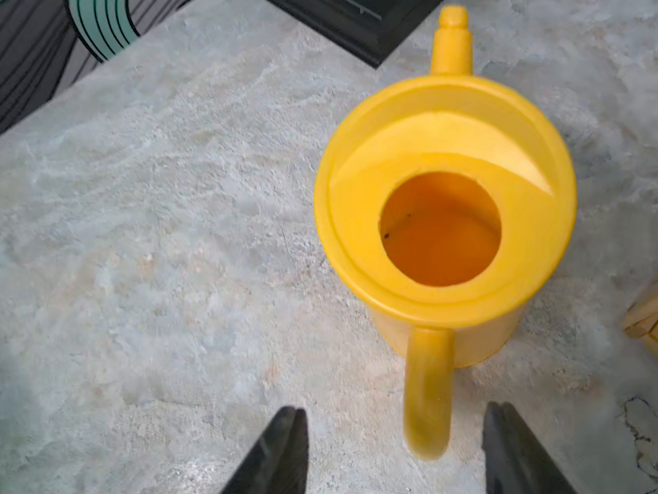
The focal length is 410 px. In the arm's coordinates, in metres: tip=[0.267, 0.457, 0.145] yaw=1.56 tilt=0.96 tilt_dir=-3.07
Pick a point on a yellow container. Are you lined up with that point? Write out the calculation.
Yellow container: pixel (444, 179)
Spot straight below the gripper: (406, 427)
Error right in the image: about 0.017 m
Error up in the image: about 0.080 m
Image right, in the arm's axes = (cos(yaw), sin(yaw)) = (cos(1.56), sin(1.56)) = (0.011, 1.000)
Image up, in the arm's axes = (-sin(yaw), cos(yaw)) = (-1.000, 0.011)
Move = error right * image right + error up * image up = 0.017 * (0.011, 1.000) + 0.080 * (-1.000, 0.011) = (-0.080, 0.018) m
Goal = tip + move = (0.267, 0.457) + (-0.080, 0.018) = (0.187, 0.475) m
Length of the move = sqrt((-0.080)^2 + 0.018^2) = 0.082 m
Lined up (within 0.02 m)? 0.082 >= 0.02, so no
